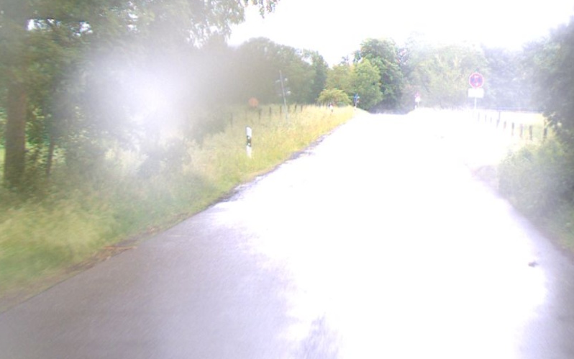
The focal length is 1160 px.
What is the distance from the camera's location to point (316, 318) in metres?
8.60

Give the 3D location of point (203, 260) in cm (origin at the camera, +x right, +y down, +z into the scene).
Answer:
(-83, 77, 1209)

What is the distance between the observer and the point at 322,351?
7.50m

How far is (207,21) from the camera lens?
19940mm

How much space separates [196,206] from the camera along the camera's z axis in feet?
62.4

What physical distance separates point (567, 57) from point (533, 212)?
148 inches

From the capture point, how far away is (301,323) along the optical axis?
8372 mm

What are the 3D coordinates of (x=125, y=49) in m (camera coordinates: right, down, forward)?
(-2.16, -1.68, 15.85)

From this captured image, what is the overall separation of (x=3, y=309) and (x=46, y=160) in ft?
32.5

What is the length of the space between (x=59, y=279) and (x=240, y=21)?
474 inches

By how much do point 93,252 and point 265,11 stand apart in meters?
10.2

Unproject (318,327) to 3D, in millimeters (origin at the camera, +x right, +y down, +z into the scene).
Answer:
(226, 989, 8259)

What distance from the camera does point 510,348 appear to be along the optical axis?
24.5 ft

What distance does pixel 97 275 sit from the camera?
11.1 m

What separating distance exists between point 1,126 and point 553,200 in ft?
37.9

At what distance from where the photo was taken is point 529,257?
11932mm

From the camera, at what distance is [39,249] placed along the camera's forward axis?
37.7 ft
